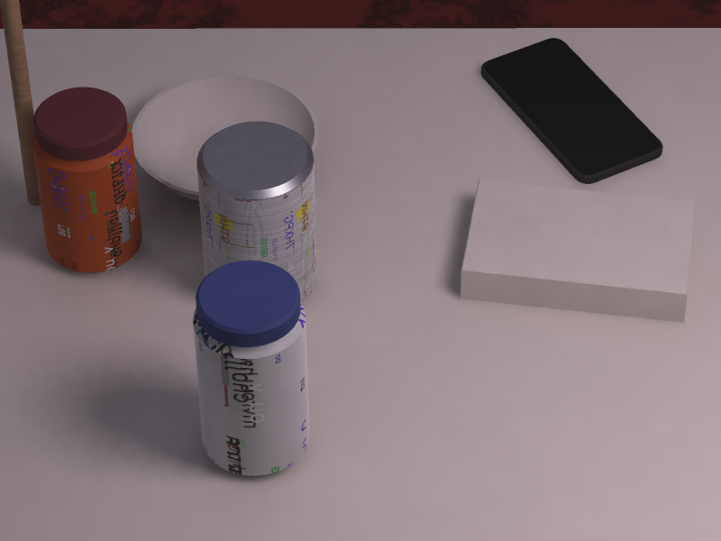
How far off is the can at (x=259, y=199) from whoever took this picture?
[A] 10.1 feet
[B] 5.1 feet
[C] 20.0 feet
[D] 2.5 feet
B
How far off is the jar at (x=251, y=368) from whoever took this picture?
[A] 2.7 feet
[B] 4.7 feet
B
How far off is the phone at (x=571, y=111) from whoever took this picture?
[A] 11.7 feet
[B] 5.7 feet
B
